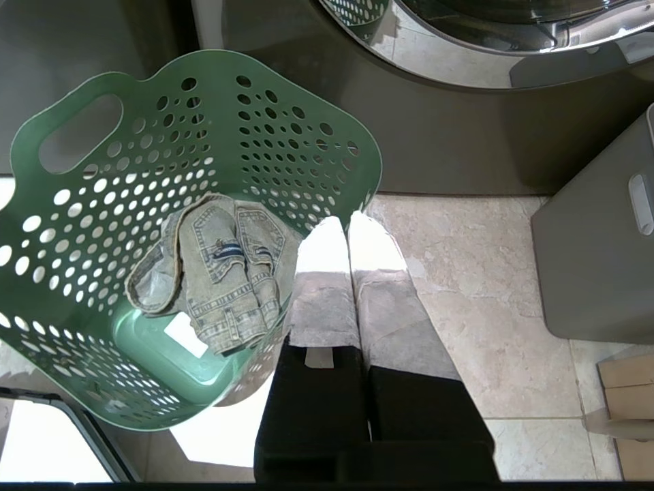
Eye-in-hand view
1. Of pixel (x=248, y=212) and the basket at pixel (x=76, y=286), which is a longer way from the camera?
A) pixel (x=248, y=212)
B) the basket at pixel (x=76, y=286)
A) pixel (x=248, y=212)
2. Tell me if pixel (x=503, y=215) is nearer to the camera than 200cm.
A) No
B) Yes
B) Yes
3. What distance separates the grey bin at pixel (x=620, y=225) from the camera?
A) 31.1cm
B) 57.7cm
B) 57.7cm
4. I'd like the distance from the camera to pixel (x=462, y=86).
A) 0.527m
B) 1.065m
A) 0.527m
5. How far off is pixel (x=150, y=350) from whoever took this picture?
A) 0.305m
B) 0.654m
B) 0.654m
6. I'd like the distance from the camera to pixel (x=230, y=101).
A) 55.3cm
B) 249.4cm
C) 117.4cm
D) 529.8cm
A) 55.3cm
